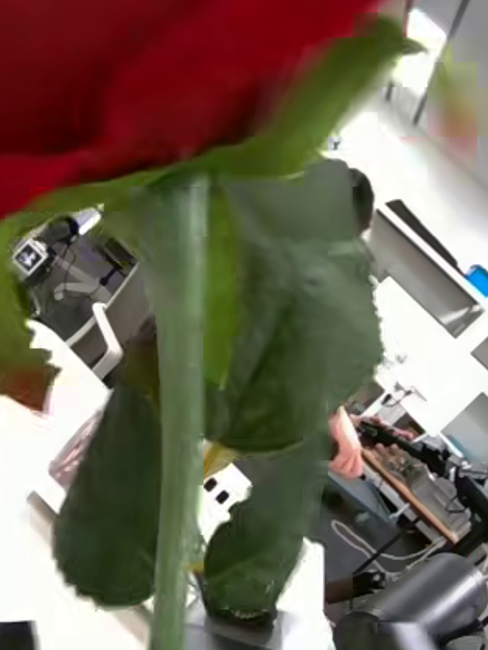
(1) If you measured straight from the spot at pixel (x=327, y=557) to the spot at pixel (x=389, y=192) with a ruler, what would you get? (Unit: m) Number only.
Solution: 3.375
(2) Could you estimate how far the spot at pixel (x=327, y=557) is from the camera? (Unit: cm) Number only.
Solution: 354.8
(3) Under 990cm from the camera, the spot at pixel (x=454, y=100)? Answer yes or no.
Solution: Yes.
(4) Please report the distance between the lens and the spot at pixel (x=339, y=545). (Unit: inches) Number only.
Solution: 152.2
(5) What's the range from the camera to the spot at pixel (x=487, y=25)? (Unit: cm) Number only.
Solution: 385.4
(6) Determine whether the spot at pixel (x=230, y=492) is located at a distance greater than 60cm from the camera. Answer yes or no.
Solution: Yes.
